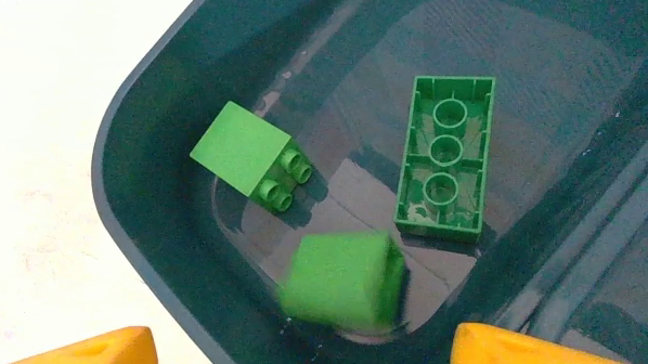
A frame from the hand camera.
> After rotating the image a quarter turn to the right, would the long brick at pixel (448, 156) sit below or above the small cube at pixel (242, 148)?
Below
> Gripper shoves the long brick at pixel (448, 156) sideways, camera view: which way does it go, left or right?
Right
